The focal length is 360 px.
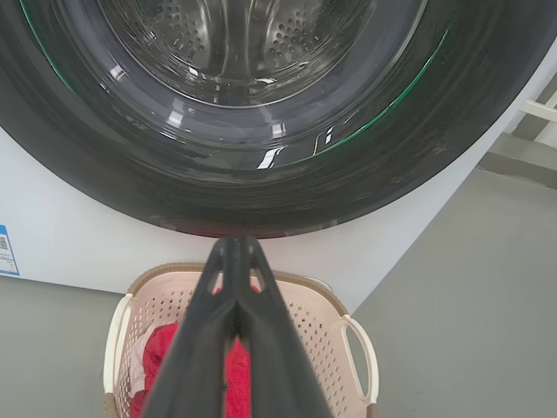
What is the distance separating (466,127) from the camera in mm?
339

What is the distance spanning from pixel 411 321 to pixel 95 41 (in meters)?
0.748

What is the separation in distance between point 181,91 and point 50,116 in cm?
13.6

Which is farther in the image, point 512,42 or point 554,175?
point 554,175

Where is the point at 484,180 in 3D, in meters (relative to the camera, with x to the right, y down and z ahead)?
(0.757, -0.105, 1.401)

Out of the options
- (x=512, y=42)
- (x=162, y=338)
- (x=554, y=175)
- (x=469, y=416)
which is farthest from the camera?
(x=554, y=175)

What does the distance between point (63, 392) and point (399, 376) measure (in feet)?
1.816

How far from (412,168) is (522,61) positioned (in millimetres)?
119

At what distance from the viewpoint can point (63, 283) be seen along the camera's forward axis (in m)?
0.547

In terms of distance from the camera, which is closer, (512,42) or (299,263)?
(512,42)

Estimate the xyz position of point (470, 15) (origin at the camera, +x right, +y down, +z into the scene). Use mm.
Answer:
(149, -151, 291)

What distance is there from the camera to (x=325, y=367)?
0.512 m

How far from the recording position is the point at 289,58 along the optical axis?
0.374m

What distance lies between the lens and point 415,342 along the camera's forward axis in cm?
73.4

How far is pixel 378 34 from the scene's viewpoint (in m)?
0.340

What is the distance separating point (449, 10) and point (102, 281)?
55.1 centimetres

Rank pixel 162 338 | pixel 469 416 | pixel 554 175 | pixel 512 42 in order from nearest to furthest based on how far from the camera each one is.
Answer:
pixel 512 42 → pixel 162 338 → pixel 469 416 → pixel 554 175

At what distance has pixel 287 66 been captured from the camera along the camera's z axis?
37.8 centimetres

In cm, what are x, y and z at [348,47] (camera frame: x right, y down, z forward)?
(6.7, -15.6, 35.6)

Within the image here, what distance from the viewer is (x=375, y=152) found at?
36.6 cm

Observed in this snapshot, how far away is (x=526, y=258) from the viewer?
109.8cm

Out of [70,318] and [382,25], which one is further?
[70,318]

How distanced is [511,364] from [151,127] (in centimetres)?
83.9
